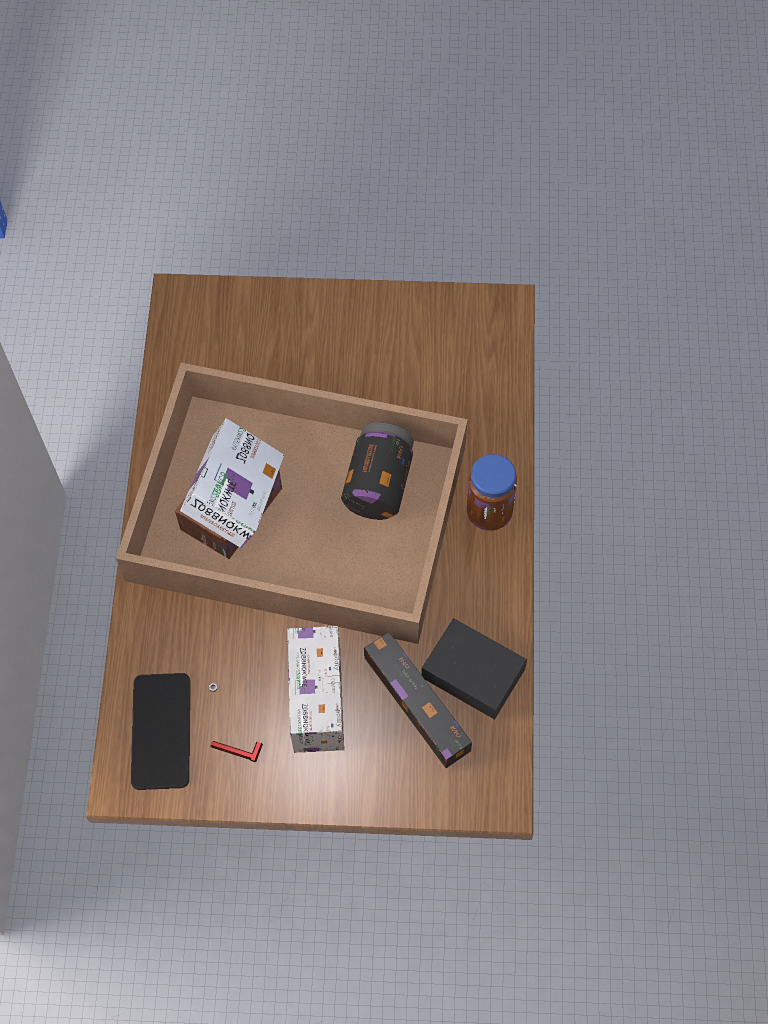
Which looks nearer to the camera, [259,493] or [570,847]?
[259,493]

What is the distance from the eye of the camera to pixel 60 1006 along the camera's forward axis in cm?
264.9

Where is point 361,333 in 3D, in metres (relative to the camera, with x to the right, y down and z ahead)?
(-0.032, -0.256, 2.287)

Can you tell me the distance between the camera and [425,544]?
214.1cm

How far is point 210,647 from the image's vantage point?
82.04 inches

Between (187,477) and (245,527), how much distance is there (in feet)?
0.693

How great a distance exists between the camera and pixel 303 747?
200.2 cm

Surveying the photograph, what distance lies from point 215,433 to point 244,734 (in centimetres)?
40.2

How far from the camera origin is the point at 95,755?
6.637 feet

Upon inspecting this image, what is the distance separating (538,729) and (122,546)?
1050 millimetres

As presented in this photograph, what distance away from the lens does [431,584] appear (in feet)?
6.886

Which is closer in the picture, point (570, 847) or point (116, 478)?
point (570, 847)

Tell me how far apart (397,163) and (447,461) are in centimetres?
136.7

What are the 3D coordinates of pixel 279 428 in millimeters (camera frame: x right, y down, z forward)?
(-145, -116, 2219)

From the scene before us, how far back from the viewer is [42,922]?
106.65 inches

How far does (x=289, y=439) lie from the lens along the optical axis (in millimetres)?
2211
